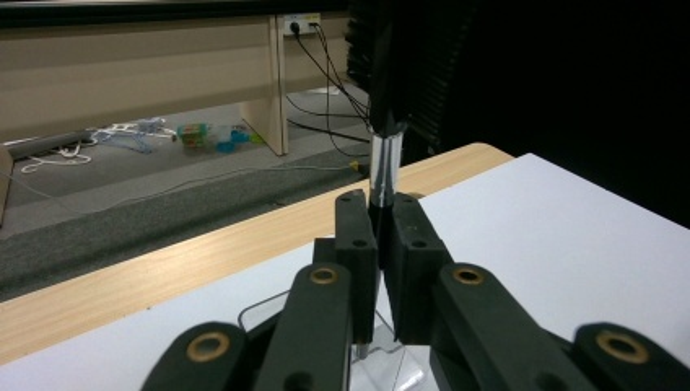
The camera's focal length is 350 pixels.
depth of point (x=121, y=140) = 1.8 meters
point (x=467, y=166) camera depth = 0.6 meters
point (x=495, y=248) depth estimate = 0.4 meters
distance from camera to point (x=157, y=176) = 1.6 meters
point (x=184, y=219) camera depth = 1.4 meters
